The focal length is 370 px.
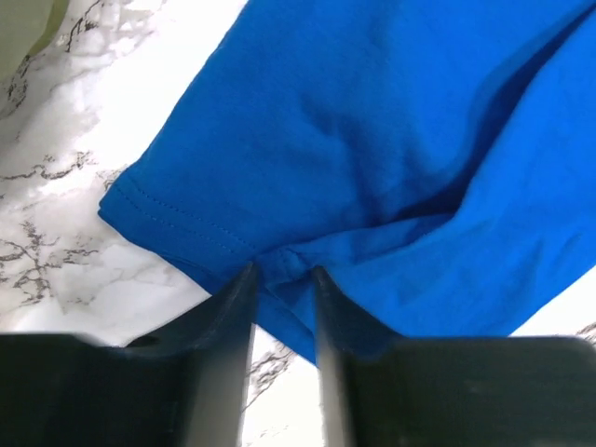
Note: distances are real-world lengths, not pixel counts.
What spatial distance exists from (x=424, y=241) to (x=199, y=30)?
12.5cm

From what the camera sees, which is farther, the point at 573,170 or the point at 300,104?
the point at 573,170

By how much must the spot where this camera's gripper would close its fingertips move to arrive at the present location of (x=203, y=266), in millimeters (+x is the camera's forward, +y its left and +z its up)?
(11, 36, 2)

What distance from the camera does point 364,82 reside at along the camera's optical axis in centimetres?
14.2

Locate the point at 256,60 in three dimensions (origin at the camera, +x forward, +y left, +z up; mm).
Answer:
(137, 17, 63)

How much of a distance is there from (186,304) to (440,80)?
0.150 metres

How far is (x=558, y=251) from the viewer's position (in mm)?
187

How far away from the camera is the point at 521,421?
29mm

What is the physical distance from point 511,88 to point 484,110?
1.5 cm

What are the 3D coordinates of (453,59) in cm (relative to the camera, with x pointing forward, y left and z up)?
(14.8, -6.3, 6.9)

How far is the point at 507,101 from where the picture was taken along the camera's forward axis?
15.8 centimetres

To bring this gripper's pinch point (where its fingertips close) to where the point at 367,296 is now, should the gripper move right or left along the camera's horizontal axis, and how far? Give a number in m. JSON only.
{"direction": "right", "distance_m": 0.039}

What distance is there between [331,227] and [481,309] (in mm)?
99

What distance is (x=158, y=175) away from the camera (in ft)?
0.466

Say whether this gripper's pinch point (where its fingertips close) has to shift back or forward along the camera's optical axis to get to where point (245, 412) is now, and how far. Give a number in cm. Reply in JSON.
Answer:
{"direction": "forward", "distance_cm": 5.0}

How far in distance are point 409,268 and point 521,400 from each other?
14.3 centimetres

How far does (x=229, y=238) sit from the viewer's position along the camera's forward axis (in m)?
0.159

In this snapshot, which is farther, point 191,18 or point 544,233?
point 544,233

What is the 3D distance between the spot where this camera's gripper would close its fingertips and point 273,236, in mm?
21

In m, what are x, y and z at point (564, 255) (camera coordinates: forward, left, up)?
(0.189, -0.139, -0.014)

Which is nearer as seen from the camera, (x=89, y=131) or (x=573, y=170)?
(x=89, y=131)

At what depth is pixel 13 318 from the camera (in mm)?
162

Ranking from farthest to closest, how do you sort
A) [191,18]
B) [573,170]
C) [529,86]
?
[573,170], [529,86], [191,18]

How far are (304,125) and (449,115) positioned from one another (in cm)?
6.2

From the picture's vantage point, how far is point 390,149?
0.149 meters

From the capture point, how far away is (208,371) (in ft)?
0.273

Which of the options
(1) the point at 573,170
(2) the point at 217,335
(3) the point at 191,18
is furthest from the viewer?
(1) the point at 573,170
